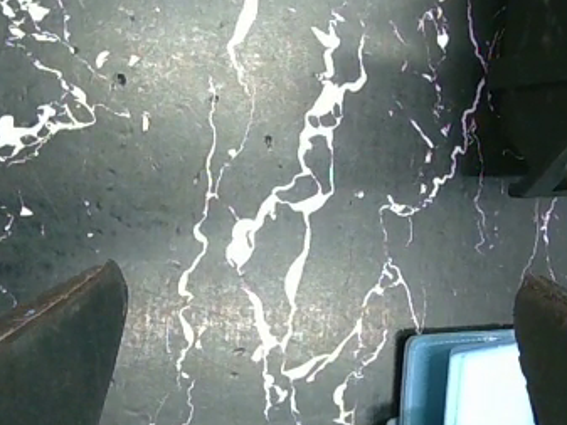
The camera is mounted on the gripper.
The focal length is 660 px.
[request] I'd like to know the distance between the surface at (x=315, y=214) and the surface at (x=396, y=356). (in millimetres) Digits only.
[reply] 80
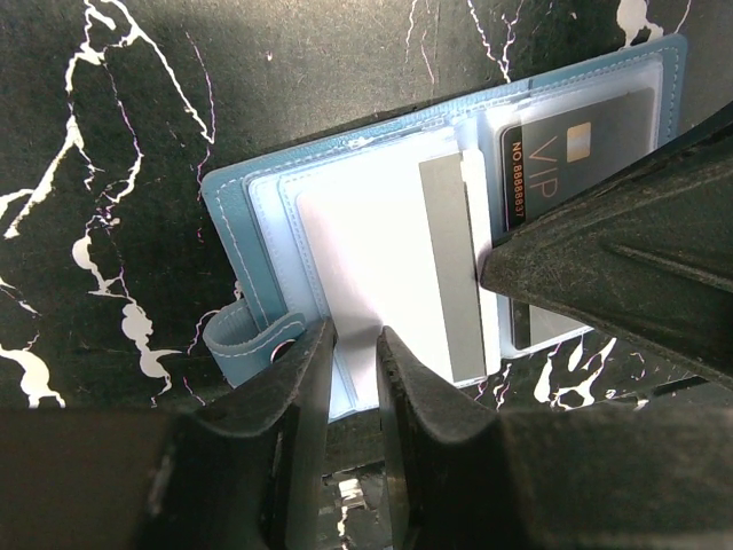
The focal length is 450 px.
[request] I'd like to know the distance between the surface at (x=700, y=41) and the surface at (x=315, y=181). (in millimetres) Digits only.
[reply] 139
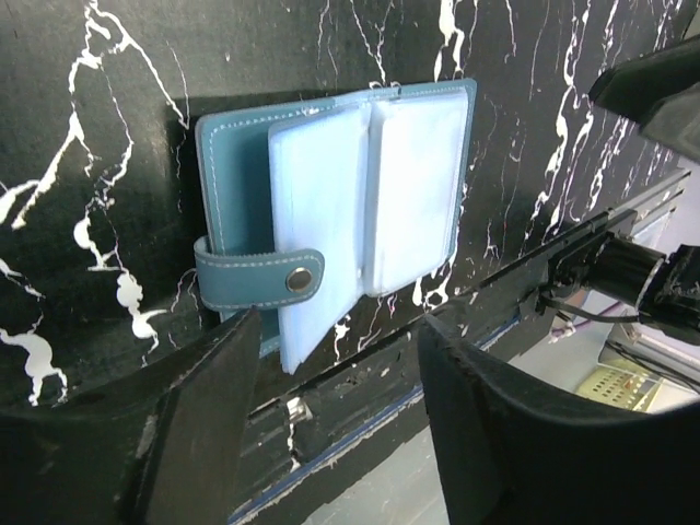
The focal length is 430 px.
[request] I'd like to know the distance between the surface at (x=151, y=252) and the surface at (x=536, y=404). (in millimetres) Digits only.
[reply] 129
